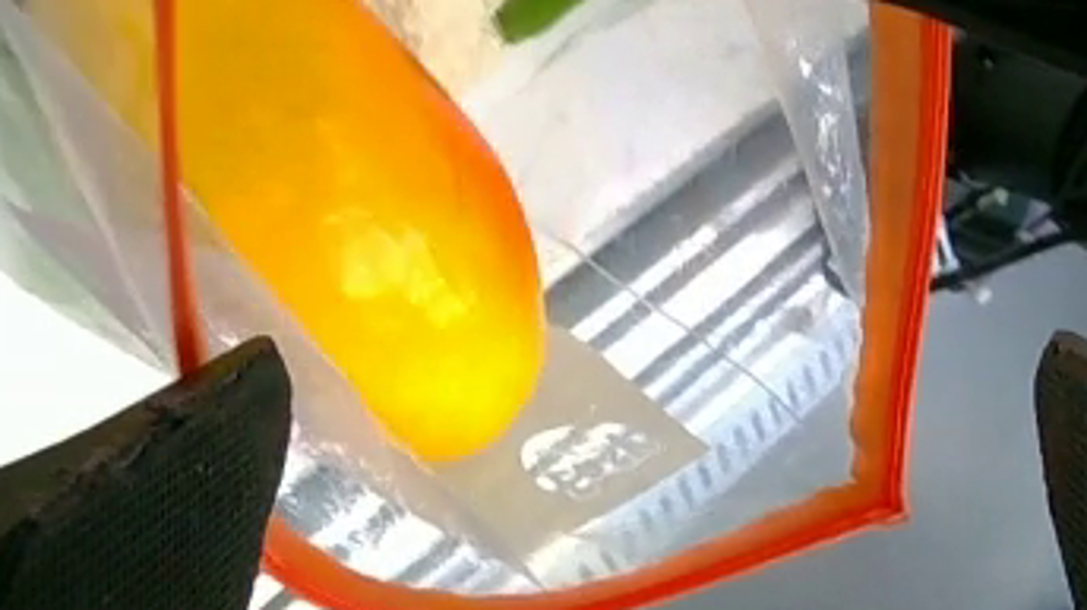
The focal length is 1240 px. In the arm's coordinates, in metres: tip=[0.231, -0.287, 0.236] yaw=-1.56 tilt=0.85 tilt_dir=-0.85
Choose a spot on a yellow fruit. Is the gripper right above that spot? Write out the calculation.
Yellow fruit: pixel (336, 169)
Where the gripper would land: (407, 205)
Error right in the image: about -0.010 m
Error up in the image: about 0.007 m
Image right, in the arm's axes = (cos(yaw), sin(yaw)) = (cos(-1.56), sin(-1.56)) = (0.011, -1.000)
Image up, in the arm's axes = (-sin(yaw), cos(yaw)) = (1.000, 0.011)
Move = error right * image right + error up * image up = -0.010 * (0.011, -1.000) + 0.007 * (1.000, 0.011) = (0.007, 0.010) m
New position = tip + move = (0.231, -0.287) + (0.007, 0.010) = (0.238, -0.277) m
Distance to move = sqrt(0.007^2 + 0.010^2) = 0.012 m
Lined up (within 0.02 m)? 0.012 < 0.02, so yes
